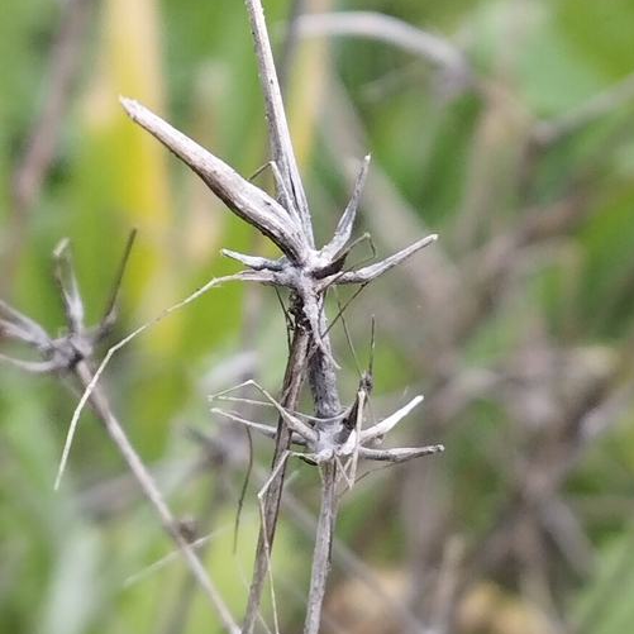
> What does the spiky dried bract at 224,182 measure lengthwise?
2.3 cm
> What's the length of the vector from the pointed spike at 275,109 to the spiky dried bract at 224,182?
1.1 cm
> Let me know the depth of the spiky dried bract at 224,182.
17.2 cm
